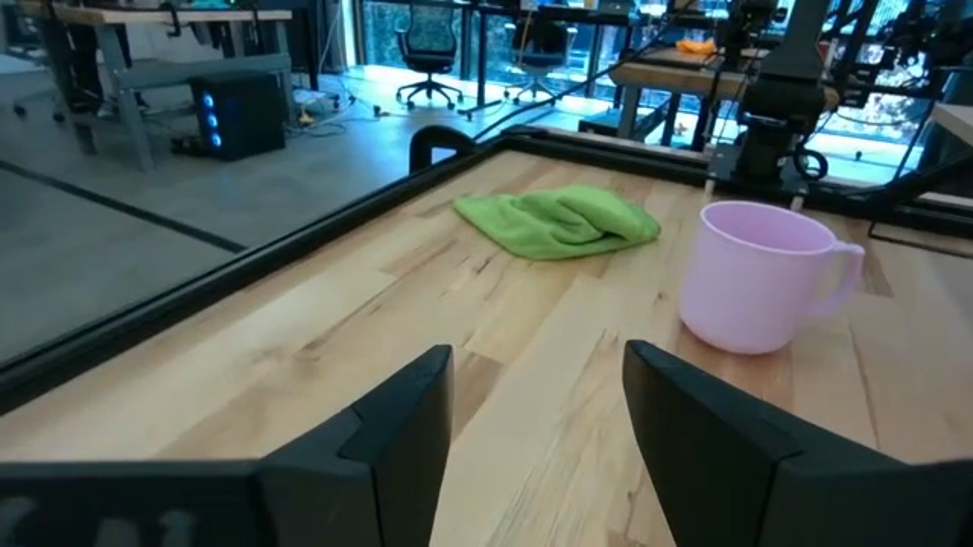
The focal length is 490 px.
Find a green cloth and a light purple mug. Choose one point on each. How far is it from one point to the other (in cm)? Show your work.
Green cloth: at (572, 221), depth ~ 46.0 cm
Light purple mug: at (748, 257), depth ~ 30.8 cm
Gap across the image ~ 9.5 cm
Depth gap = 46.0 - 30.8 = 15.2 cm
Distance = sqrt(gap across the image**2 + depth gap**2) = sqrt(9.5**2 + 15.2**2) = 17.9 cm
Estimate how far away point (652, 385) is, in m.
0.090
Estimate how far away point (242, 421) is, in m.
0.279
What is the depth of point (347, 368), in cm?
32.2
